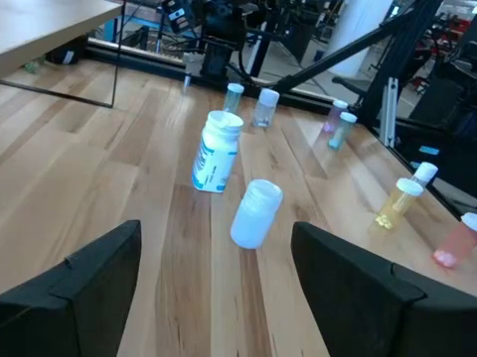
Query: How wide should I open the fingers to get around the bottle @ (217, 153) (millimetres)? Return JSON.
Result: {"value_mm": 40}
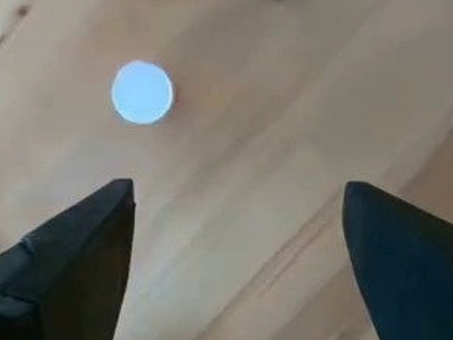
Query: How wide should I open the fingers to get around the white cap @ (141, 86) (millimetres)? Return JSON.
Result: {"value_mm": 27}
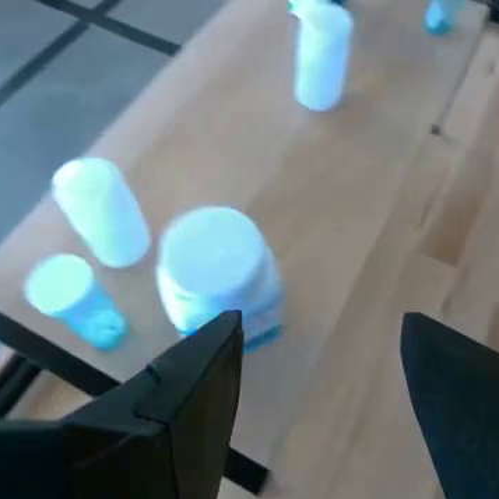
Query: How wide should I open the fingers to get around the white bottle @ (92, 193) (millimetres)? Return JSON.
Result: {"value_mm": 35}
